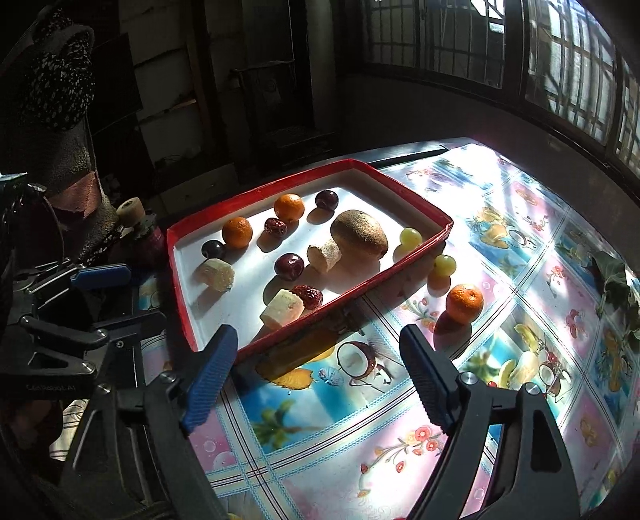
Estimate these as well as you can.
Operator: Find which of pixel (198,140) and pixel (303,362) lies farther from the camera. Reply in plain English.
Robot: I'd go with pixel (198,140).
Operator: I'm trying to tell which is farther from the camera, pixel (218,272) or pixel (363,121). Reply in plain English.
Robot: I think pixel (363,121).
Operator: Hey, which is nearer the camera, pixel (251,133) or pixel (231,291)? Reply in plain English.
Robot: The closer one is pixel (231,291).
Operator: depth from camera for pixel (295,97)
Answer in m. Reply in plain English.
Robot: About 1.5m.
